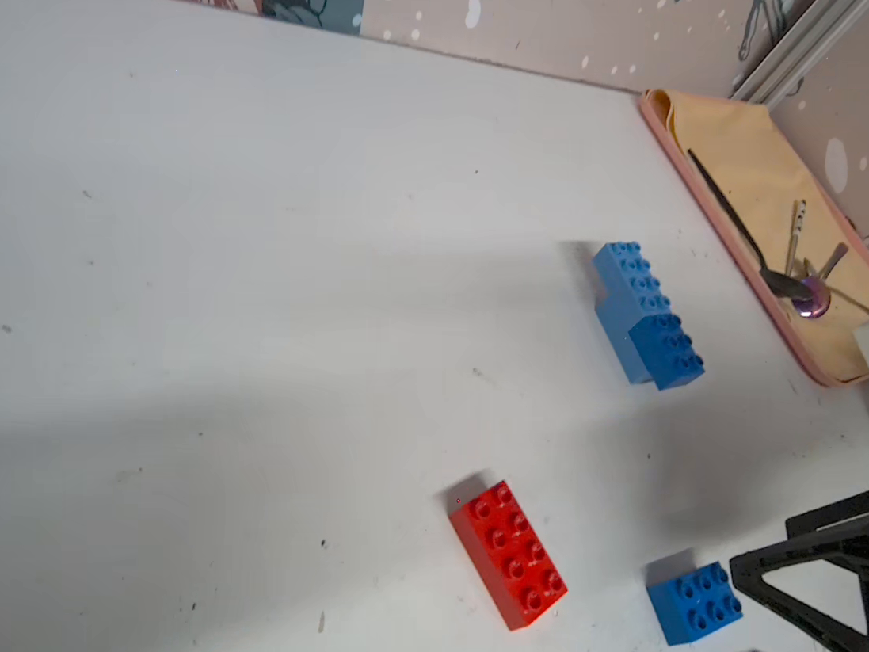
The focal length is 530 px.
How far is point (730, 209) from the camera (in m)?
0.578
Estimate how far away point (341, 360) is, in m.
0.310
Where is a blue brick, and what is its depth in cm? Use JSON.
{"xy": [697, 606], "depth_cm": 30.9}
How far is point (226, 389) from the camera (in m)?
0.275
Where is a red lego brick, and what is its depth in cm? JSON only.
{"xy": [517, 570], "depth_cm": 27.3}
